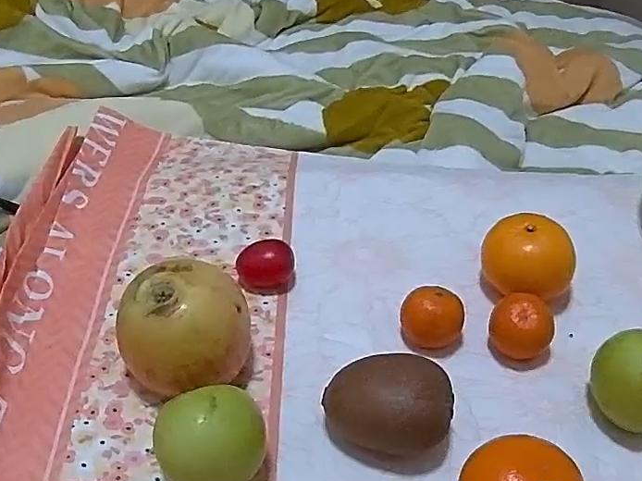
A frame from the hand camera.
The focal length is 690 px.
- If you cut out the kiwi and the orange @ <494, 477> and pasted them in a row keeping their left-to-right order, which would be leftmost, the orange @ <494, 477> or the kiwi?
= the kiwi
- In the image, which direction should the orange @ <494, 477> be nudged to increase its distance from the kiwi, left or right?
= right
